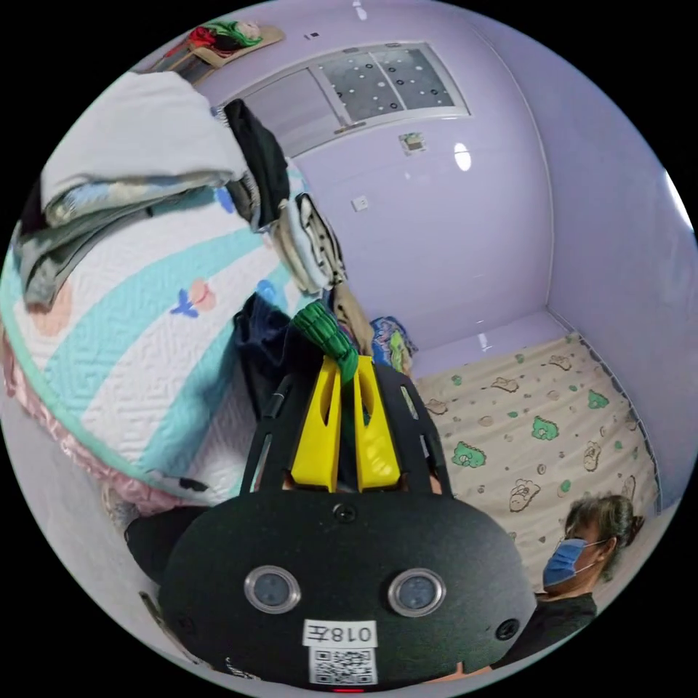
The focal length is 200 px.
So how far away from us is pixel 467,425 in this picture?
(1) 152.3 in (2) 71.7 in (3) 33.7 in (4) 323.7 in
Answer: (2) 71.7 in
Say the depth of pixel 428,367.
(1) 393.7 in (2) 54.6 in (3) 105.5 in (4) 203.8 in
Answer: (3) 105.5 in
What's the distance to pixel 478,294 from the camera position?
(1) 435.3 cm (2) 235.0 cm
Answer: (2) 235.0 cm
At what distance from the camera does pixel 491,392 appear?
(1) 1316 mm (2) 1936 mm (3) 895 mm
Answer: (2) 1936 mm
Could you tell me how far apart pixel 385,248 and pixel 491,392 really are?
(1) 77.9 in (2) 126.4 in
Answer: (1) 77.9 in
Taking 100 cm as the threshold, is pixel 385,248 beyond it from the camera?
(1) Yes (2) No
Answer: (1) Yes
